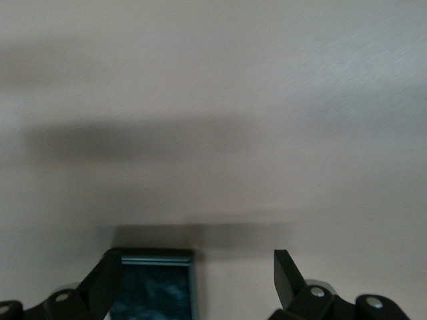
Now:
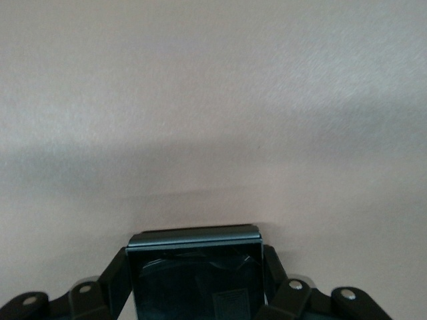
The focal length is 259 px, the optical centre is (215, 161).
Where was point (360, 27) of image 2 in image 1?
[264, 108]
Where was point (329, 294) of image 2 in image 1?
on the gripper
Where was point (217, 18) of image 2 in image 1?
[157, 97]
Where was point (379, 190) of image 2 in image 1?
[278, 229]
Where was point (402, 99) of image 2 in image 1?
[296, 164]
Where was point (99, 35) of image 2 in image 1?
[73, 105]
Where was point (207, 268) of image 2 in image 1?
[144, 276]
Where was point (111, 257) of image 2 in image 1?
[85, 260]
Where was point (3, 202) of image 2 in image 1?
[11, 217]
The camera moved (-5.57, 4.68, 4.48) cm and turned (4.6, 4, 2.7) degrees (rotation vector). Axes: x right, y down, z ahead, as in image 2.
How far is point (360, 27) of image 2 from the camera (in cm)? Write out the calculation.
In image 1: (264, 108)
Lens distortion: small
With the camera's turn undone = (264, 108) rotated by (-4.6, -4, -2.7) degrees = (243, 128)
Parallax in x = 243 - 360 = -117 px
Pixels from centre = 243 - 215 = 28 px
Depth = (focal length × move right - pixels from centre × move ahead) / parallax = (259 × (-5.57) - 28 × 4.48) / (-117) = (-1442.63 - 125.44) / (-117) = -1568.07 / (-117) = 13.4 cm
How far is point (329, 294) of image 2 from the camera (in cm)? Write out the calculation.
In image 1: it moves with the camera, so can't triangulate
Depth by eye ≈ 15.1 cm
